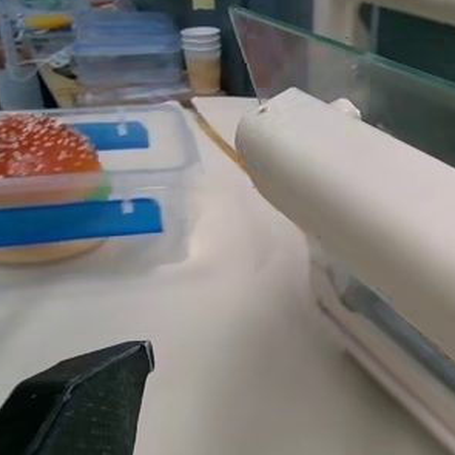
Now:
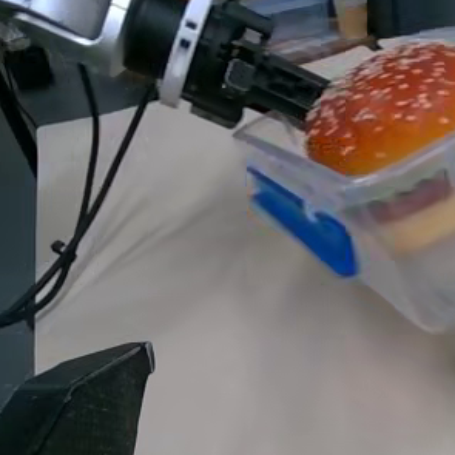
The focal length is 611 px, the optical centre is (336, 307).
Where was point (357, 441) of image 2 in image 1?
out of view
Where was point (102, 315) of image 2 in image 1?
out of view
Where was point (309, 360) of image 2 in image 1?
out of view
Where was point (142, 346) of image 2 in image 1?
on the gripper
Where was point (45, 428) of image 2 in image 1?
on the gripper
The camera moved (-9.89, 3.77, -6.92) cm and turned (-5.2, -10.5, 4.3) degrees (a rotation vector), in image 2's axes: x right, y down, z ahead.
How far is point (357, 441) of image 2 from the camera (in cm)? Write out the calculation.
Match in image 1: out of view, so can't triangulate
Depth by eye ≈ 27.4 cm
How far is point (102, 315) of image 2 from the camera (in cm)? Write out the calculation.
Match in image 1: out of view, so can't triangulate
Depth by eye ≈ 37.3 cm
